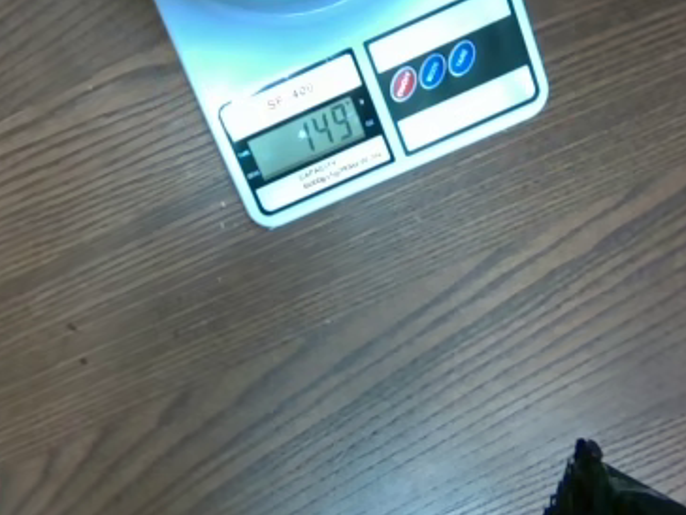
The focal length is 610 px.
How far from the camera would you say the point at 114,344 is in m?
0.31

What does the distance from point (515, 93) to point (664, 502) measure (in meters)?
0.24

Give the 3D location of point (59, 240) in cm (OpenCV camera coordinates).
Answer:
(-14.6, -0.9, 30.2)

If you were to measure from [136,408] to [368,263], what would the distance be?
0.14 m

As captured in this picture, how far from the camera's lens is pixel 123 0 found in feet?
0.96

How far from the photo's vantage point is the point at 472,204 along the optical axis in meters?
0.32

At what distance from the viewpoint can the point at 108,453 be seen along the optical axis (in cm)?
31.5

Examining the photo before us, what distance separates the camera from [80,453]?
31.4cm

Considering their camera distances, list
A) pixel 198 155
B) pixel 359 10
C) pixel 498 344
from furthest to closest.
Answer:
pixel 498 344 > pixel 198 155 > pixel 359 10

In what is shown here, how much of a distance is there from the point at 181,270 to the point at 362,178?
103mm

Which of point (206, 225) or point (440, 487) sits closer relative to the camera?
point (206, 225)

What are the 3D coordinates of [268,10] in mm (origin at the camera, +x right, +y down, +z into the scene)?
(-34, -112, 278)

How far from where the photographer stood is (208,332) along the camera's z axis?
31.3 cm

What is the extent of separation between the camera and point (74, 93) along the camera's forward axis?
29.5 centimetres

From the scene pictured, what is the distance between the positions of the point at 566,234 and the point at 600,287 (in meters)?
0.03

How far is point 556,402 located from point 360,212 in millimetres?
143

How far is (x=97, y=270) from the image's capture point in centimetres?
30.5

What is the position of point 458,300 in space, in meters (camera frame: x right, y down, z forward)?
(0.058, 0.022, 0.321)

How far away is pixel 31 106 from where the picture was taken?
29.4 cm

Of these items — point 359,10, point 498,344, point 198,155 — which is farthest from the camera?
point 498,344

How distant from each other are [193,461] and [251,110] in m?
0.18

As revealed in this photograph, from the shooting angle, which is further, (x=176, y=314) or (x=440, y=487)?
(x=440, y=487)
